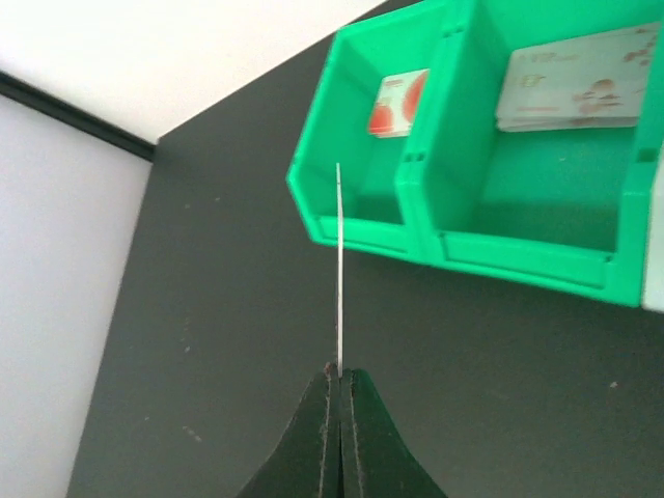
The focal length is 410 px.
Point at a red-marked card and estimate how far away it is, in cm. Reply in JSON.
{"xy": [394, 104], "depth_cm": 36.1}
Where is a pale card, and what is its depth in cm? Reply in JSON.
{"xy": [575, 88], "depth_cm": 25.5}
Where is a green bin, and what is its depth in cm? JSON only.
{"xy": [457, 244], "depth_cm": 25.5}
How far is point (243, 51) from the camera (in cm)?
57.3
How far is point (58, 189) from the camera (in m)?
0.72
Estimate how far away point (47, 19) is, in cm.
54.9
